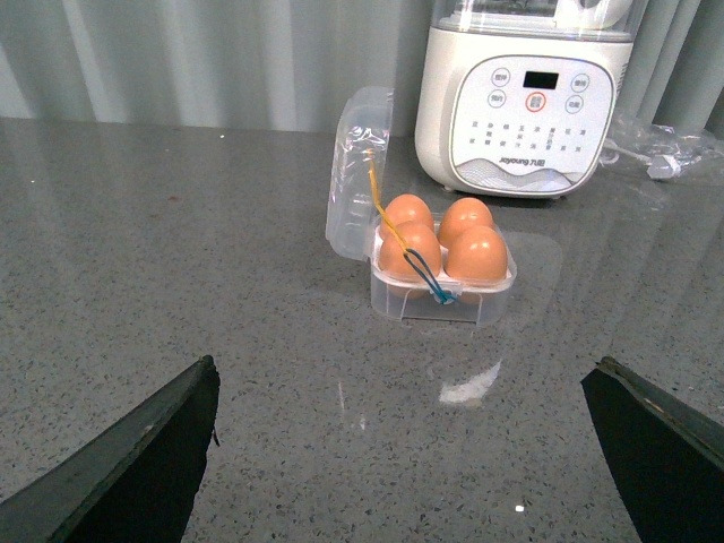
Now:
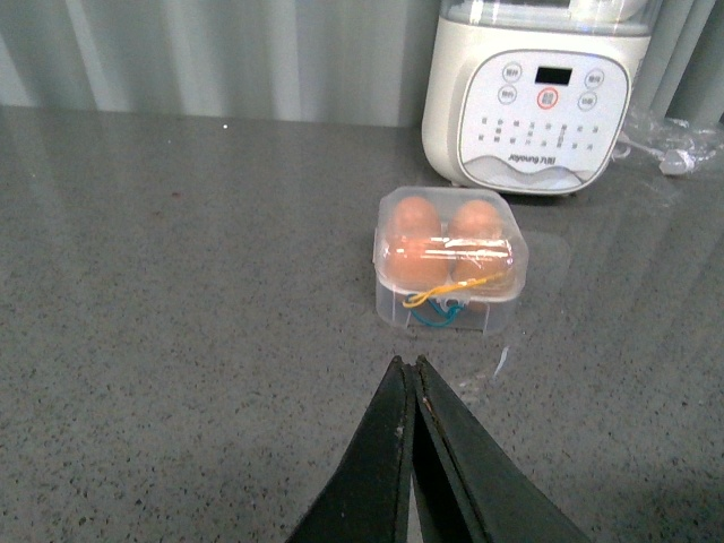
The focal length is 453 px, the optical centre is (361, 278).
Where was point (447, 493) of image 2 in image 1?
on the gripper
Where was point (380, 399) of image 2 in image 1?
on the gripper
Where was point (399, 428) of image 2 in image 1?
on the gripper
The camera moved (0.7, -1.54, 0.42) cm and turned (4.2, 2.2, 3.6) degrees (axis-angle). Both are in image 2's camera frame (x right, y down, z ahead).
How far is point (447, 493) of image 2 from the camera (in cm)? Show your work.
In image 1: it moves with the camera, so can't triangulate
Depth by eye ≈ 6.7 cm
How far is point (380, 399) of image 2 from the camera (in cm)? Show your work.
In image 1: it moves with the camera, so can't triangulate
Depth by eye ≈ 8.3 cm
